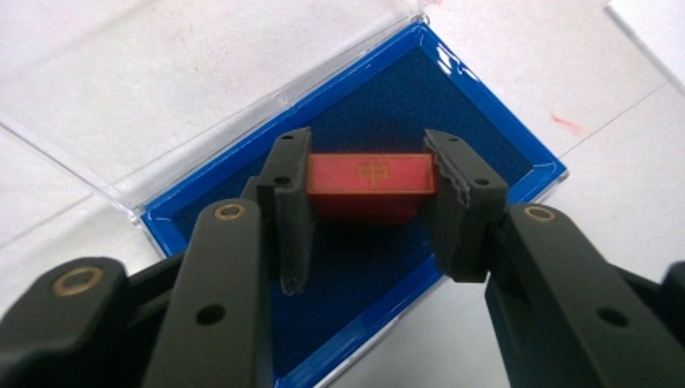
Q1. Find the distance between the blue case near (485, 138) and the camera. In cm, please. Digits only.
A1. 13

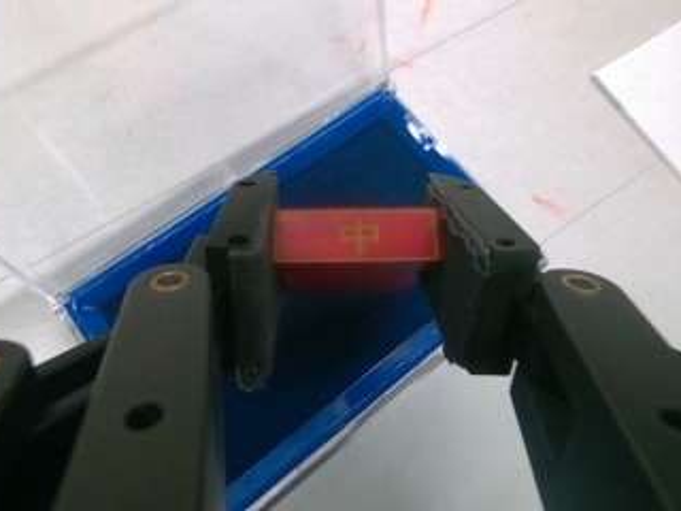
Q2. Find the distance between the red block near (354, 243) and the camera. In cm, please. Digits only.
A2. 10

